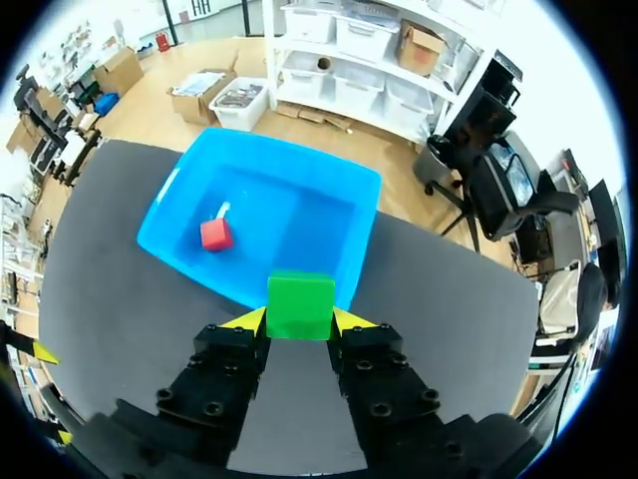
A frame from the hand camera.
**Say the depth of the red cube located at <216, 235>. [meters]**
About 0.219 meters

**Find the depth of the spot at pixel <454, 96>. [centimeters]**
About 73.1 centimeters

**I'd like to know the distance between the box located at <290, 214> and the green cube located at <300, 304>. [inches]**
About 6.9 inches

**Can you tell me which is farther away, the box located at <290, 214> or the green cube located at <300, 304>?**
The box

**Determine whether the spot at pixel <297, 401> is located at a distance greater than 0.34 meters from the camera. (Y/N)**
N

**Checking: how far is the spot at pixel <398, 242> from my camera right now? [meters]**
About 0.258 meters

